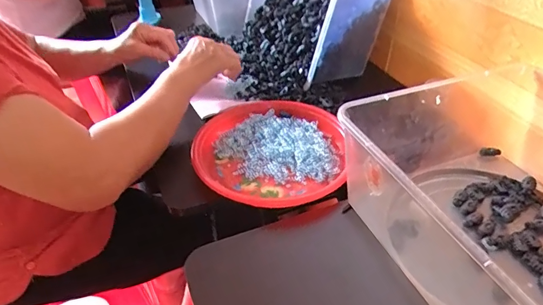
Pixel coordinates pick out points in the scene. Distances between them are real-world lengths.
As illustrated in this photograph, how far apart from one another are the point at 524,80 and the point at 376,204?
27.4cm

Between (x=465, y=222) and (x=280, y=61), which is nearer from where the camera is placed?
(x=465, y=222)

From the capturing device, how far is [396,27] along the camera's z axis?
0.79m

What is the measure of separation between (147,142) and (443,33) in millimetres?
525

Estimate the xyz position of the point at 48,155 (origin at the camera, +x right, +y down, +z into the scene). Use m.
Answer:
(-0.267, 0.004, 0.471)

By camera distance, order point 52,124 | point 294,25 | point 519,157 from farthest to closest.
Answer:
point 294,25 → point 519,157 → point 52,124

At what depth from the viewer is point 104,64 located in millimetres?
875

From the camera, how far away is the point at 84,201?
1.643 ft

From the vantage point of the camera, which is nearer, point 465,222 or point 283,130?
point 465,222

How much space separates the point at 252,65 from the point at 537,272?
1.972ft

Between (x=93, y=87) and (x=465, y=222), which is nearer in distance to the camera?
(x=465, y=222)

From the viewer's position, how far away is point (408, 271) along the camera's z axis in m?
0.44

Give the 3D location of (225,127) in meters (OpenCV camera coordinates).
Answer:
(-0.077, -0.042, 0.654)

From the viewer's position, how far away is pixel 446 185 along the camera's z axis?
555 millimetres

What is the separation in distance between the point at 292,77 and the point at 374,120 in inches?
11.47

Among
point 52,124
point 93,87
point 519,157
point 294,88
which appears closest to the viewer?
point 52,124

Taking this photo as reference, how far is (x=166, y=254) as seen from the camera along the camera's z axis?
687 mm

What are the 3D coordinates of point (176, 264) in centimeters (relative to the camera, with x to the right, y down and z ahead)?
(-17.8, 20.8, 73.2)

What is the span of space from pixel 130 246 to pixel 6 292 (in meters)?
0.20

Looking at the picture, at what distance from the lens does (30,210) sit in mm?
590

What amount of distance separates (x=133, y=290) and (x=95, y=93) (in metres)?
0.94

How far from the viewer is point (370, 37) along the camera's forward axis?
76.7 cm

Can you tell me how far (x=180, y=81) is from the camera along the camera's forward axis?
2.115ft
